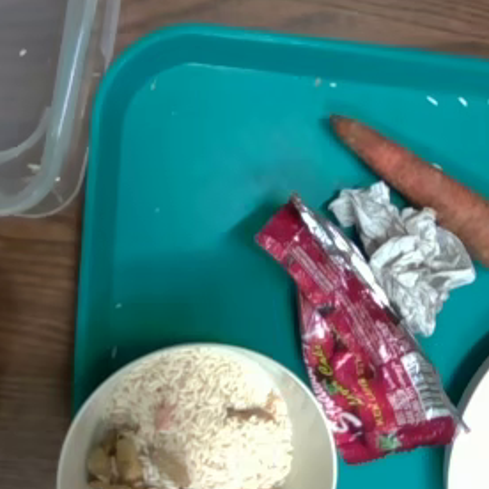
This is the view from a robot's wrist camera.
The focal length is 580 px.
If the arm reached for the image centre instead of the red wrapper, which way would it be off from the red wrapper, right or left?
Left.

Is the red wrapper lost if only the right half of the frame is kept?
No.

